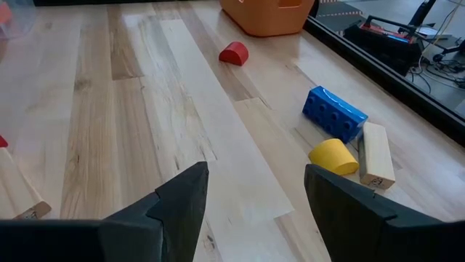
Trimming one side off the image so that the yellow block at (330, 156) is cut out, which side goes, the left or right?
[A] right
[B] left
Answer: A
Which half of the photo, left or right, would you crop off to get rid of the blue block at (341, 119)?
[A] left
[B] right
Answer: B
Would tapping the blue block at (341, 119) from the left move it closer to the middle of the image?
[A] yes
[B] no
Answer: B
